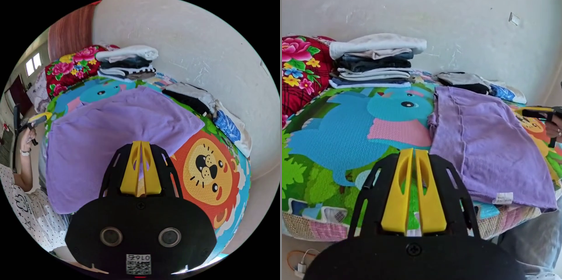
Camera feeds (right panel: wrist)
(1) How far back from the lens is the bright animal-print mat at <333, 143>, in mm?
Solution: approximately 291 mm
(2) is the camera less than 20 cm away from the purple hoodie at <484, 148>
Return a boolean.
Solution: false
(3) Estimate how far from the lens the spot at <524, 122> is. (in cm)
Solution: approximately 61 cm
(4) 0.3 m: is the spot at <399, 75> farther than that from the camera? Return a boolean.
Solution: true
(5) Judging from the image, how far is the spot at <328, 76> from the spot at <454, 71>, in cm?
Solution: approximately 102 cm
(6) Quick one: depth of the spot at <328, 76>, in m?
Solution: approximately 0.53 m
